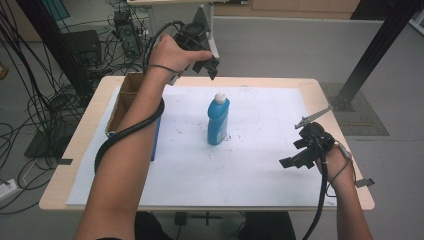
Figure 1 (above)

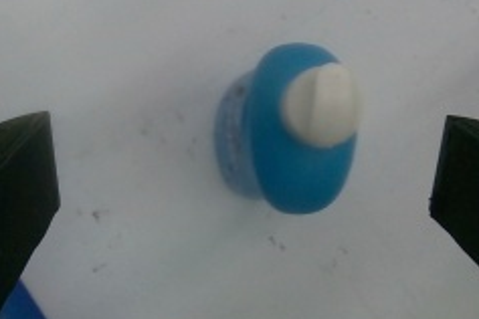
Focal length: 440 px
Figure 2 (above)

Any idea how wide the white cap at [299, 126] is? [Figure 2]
approximately 2.9 centimetres

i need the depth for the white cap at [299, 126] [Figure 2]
approximately 17.7 centimetres

